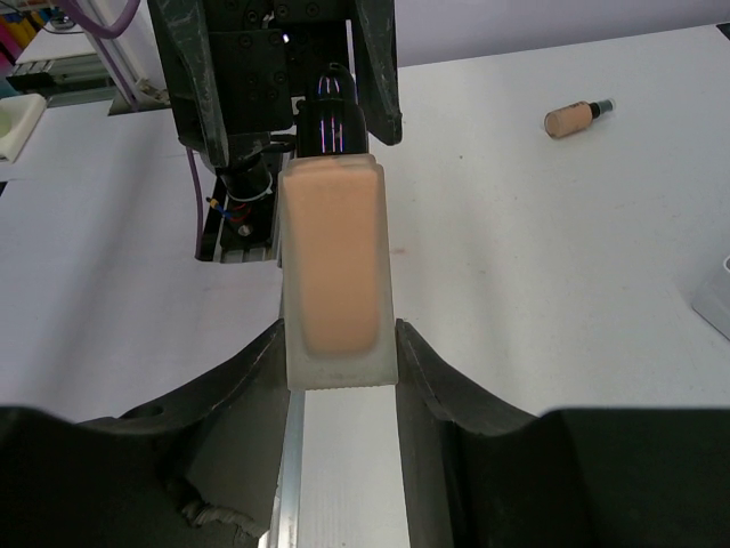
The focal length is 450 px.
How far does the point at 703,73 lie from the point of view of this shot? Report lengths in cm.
Approximately 67cm.
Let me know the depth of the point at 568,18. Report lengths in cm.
Approximately 75cm.
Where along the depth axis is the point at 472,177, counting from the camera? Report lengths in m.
I'd estimate 0.61m.
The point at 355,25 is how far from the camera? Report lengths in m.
Somewhere near 0.21m.
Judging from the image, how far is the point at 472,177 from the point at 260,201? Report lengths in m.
My estimate is 0.29m.
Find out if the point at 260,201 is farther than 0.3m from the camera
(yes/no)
Yes.
